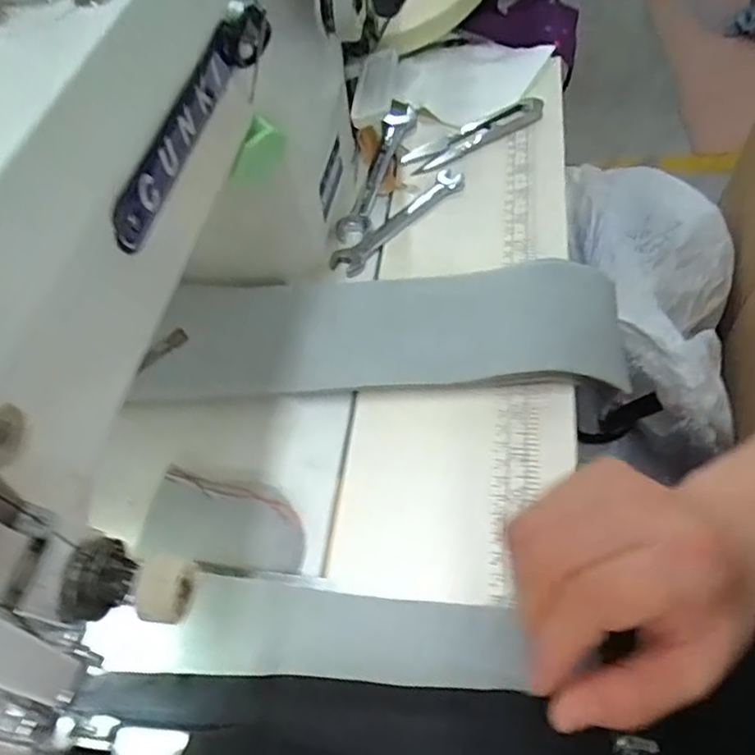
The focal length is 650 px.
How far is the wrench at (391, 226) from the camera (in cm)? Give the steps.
Edges: (333, 269), (461, 173)
Physical size across the line of sight: about 11.0 cm
Apparent size = sqrt((461 - 333)^2 + (269 - 173)^2) = 160 px
Distance from the camera = focal length * physical size / apparent size = 650 * 11.0 / 160 = 44.7 cm
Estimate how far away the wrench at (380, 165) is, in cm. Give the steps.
Edges: (407, 104), (344, 243)
Physical size across the line of sight: about 11.2 cm
Apparent size = sqrt((407 - 344)^2 + (243 - 104)^2) = 153 px
Distance from the camera = focal length * physical size / apparent size = 650 * 11.2 / 153 = 47.6 cm
